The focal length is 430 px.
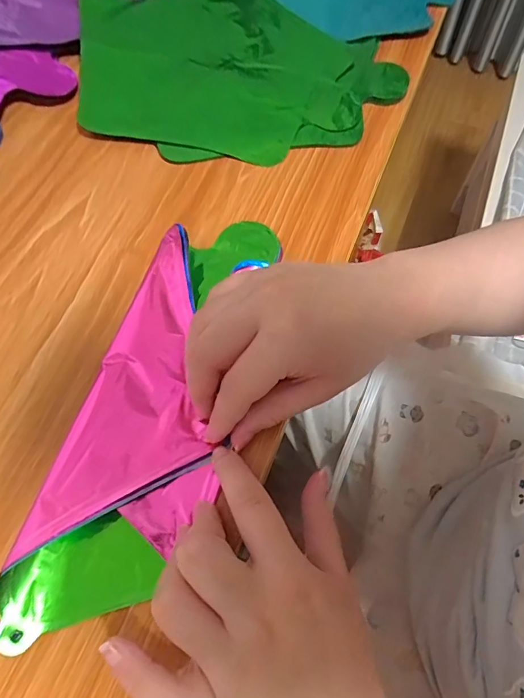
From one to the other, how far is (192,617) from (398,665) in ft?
0.956

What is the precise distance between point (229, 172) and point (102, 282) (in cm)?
13.2

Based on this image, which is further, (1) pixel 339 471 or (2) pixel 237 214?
(1) pixel 339 471

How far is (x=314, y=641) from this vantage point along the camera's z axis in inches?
7.30

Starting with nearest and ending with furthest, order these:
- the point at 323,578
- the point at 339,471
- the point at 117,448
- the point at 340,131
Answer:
the point at 323,578
the point at 117,448
the point at 340,131
the point at 339,471

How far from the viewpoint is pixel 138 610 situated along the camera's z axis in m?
0.213

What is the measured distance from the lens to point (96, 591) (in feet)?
0.708

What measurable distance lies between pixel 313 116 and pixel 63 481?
330mm

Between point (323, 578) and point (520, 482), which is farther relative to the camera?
point (520, 482)

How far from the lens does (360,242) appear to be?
1.026m

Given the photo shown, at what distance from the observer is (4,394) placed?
0.883 feet

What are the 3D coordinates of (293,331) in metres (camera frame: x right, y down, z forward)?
(0.016, -0.008, 0.208)

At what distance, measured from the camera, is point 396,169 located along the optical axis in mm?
1634

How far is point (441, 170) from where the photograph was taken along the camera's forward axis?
163.2cm

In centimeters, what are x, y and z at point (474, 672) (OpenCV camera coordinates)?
(15.2, 23.2, 28.2)

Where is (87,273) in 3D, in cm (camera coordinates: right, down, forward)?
(-11.9, -5.0, 30.9)

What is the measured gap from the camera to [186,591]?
181 mm

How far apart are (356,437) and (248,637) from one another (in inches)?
12.56

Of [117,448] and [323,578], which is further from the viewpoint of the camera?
[117,448]

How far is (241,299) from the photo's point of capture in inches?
8.68

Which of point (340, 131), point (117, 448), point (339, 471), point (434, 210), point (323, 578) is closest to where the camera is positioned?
point (323, 578)

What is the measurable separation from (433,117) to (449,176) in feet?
0.790

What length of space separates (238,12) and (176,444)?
41.9cm
